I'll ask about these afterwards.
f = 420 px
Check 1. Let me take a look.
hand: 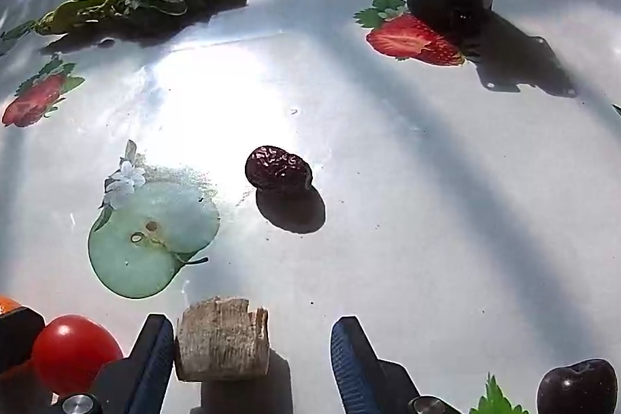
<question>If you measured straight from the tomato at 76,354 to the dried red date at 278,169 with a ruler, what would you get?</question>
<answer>9.8 cm.</answer>
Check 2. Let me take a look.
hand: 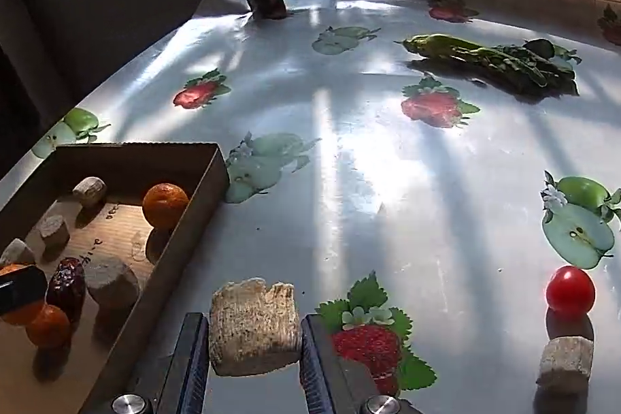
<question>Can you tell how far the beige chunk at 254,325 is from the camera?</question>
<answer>11.5 cm.</answer>
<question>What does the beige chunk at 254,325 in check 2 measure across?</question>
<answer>2.6 cm.</answer>
